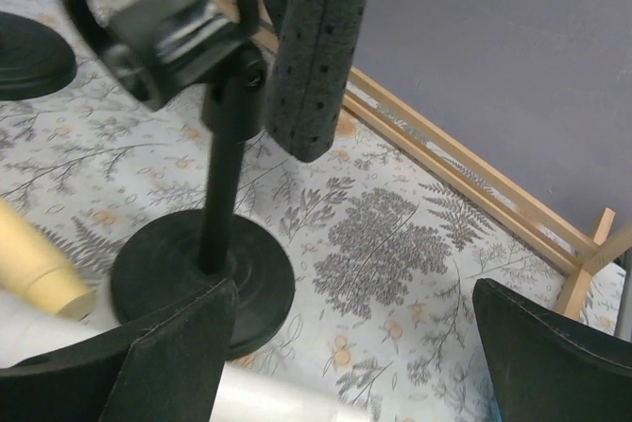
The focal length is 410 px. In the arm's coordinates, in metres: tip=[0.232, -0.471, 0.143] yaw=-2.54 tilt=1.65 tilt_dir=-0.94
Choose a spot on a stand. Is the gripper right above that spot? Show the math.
Stand: pixel (17, 56)
Going straight down, the gripper lands at: (292, 391)
Error right in the image ≈ -0.254 m
Error up in the image ≈ 0.233 m
Image right, in the arm's axes = (cos(yaw), sin(yaw)) = (cos(-2.54), sin(-2.54)) = (-0.824, -0.566)
Image up, in the arm's axes = (-sin(yaw), cos(yaw)) = (0.566, -0.824)
Move = error right × image right + error up × image up = -0.254 × (-0.824, -0.566) + 0.233 × (0.566, -0.824) = (0.341, -0.048) m
New position = tip + move = (0.232, -0.471) + (0.341, -0.048) = (0.573, -0.519) m
Distance to move = √(0.341² + (-0.048)²) = 0.344 m
Lined up (within 0.02 m)? 0.344 ≥ 0.02, so no
